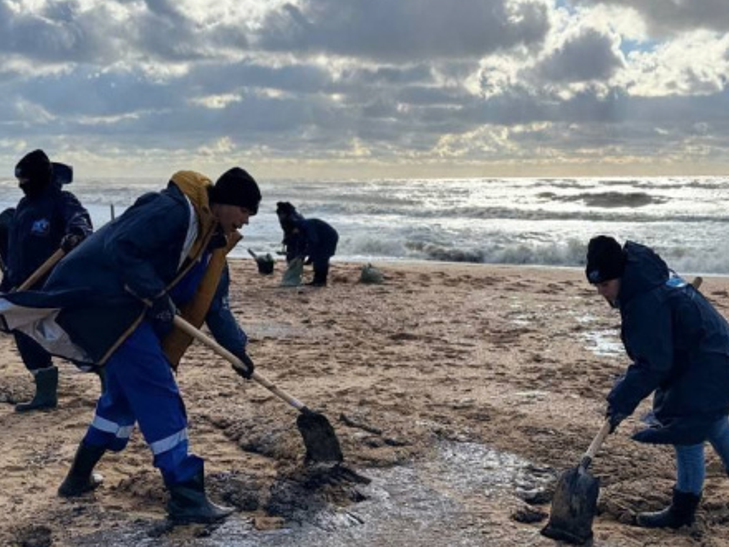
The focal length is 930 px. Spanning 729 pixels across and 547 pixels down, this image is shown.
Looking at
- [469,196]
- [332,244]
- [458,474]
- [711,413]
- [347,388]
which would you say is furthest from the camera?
[469,196]

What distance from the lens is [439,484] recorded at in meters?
4.46

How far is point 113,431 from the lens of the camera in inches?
163

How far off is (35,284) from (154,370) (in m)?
1.61

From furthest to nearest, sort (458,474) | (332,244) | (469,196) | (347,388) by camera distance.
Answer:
(469,196) → (332,244) → (347,388) → (458,474)

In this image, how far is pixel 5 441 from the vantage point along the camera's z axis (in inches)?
202

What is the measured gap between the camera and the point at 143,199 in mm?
3857

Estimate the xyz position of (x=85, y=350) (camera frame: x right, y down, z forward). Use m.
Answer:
(-1.12, 0.31, 3.80)

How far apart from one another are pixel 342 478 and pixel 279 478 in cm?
30

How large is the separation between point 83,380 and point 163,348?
9.15 ft

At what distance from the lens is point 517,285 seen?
41.3 feet

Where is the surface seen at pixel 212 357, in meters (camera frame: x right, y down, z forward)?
(-1.20, 0.67, 7.49)

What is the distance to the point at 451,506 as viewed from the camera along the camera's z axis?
4.19 meters

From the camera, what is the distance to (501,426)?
5.48 m

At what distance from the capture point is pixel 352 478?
442cm

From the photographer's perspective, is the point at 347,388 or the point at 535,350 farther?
the point at 535,350

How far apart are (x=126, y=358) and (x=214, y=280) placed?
1.72ft

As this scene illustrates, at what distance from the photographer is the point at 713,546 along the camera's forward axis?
3807 millimetres

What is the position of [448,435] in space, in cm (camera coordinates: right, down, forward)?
(48, 92, 527)

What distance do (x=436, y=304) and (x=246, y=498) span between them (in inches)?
263

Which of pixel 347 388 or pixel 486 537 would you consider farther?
pixel 347 388

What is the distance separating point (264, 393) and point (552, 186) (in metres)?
58.3
